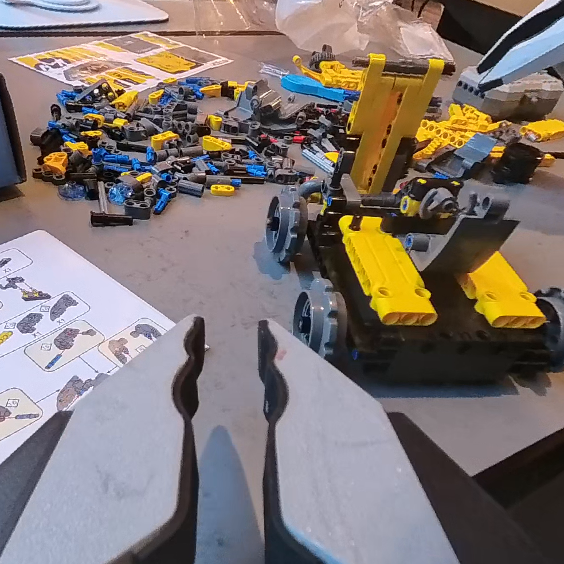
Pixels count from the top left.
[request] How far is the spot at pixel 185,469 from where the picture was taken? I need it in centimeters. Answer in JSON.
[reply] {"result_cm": 7.5}
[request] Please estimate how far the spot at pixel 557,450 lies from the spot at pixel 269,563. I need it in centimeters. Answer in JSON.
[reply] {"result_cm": 30.1}
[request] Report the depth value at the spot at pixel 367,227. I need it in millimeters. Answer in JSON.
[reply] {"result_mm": 238}
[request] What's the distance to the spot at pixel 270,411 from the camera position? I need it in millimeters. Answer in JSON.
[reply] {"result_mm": 109}
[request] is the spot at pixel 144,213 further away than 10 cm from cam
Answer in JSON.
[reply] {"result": true}
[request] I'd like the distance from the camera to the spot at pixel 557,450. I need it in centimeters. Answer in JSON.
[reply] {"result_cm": 30.7}
